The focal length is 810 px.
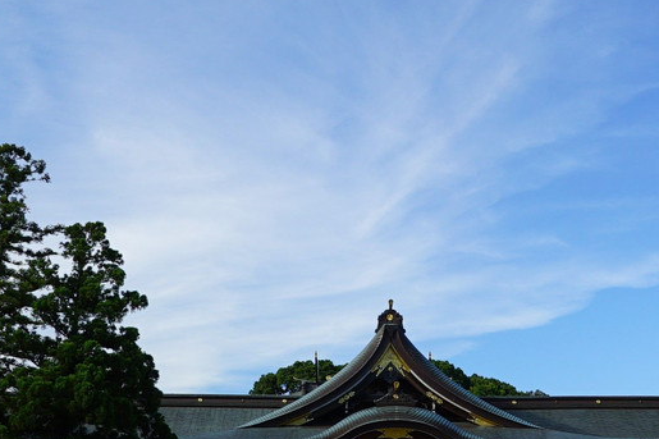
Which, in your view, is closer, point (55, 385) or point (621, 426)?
point (55, 385)

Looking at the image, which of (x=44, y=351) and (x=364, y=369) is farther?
(x=364, y=369)

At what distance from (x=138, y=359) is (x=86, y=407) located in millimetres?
2490

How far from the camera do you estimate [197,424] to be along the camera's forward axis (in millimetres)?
37308

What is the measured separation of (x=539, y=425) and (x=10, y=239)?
72.9ft

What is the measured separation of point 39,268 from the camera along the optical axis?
2445cm

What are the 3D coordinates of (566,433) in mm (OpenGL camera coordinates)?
(9446, -8524, -31430)

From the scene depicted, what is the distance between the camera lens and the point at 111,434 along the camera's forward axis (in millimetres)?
22297

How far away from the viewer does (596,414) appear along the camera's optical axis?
37410mm

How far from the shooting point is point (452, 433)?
27605mm

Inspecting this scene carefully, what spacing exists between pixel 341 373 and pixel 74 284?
38.5 ft

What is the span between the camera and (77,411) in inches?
840

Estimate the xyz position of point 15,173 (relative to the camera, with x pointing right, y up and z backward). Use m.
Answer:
(-9.82, 1.44, -26.28)

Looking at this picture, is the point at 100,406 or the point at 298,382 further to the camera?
the point at 298,382

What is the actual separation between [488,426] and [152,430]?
13.9m

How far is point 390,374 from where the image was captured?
31781 mm

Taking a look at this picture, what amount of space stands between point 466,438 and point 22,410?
14399 millimetres

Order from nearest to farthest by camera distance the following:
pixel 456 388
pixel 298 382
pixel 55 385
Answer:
1. pixel 55 385
2. pixel 456 388
3. pixel 298 382

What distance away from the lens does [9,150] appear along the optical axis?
26.5m

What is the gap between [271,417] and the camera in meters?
32.1

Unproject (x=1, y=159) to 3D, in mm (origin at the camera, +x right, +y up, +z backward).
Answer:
(-10266, 1882, -26316)

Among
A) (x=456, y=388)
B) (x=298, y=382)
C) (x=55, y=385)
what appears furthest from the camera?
(x=298, y=382)

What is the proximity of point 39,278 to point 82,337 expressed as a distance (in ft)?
8.02
